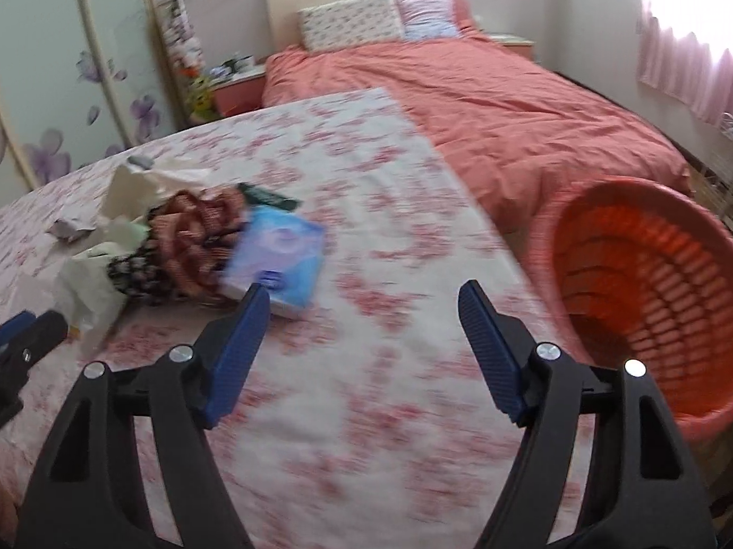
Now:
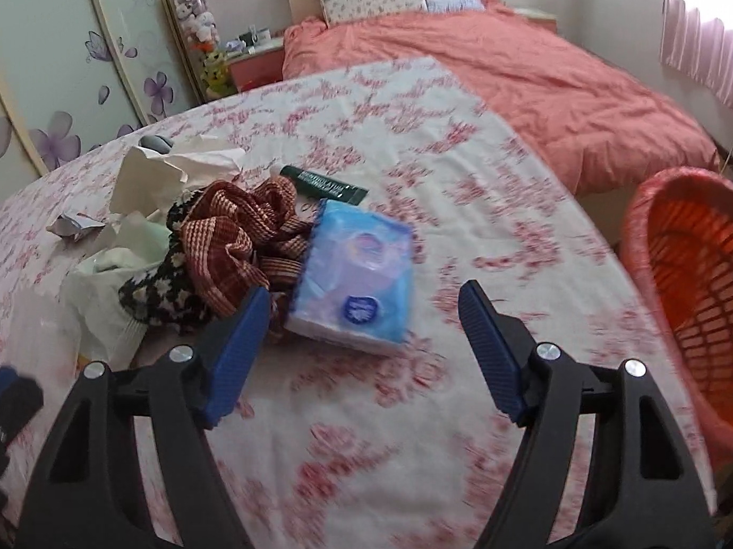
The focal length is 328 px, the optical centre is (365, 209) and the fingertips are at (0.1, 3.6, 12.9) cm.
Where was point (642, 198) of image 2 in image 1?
[555, 202]
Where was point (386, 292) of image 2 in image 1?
[292, 270]
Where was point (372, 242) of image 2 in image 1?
[288, 234]
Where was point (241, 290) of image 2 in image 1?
[192, 263]
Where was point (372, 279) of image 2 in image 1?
[282, 260]
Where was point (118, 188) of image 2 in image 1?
[108, 198]
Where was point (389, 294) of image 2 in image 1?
[294, 271]
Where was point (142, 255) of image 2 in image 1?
[125, 247]
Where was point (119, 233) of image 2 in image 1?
[108, 233]
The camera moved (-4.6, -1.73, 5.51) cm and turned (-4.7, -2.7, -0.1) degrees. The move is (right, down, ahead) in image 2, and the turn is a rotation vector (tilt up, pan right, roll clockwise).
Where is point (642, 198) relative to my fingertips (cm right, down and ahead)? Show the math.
In image 1: (555, 202)
Lens distortion: too large to triangulate
Depth ≈ 19.9 cm
Right of the camera ≈ 23.0 cm
Down from the camera ≈ -0.9 cm
Offset = (right, down, depth) - fingertips = (23.0, -0.9, 19.9) - (0.1, 3.6, 12.9) = (22.9, -4.5, 7.0) cm
Between the fingers? no
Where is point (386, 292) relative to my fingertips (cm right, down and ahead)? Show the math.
In image 1: (292, 270)
Lens distortion: small
Corrected for the turn = (292, 270) rotated by (4.7, 2.7, 0.1) degrees = (309, 242)
Parallax in x = 309 - 386 = -77 px
Pixels from centre = 309 - 365 = -56 px
Depth = (focal length * move right - pixels from centre * move ahead) / parallax = (328 * (-4.6) - (-56) * 5.51) / (-77) = (-1508.8 - (-308.56)) / (-77) = -1200.24 / (-77) = 15.6 cm
Right of the camera ≈ 1.0 cm
Down from the camera ≈ 4.1 cm
Offset = (right, down, depth) - fingertips = (1.0, 4.1, 15.6) - (0.1, 3.6, 12.9) = (0.9, 0.5, 2.7) cm
Between the fingers? no
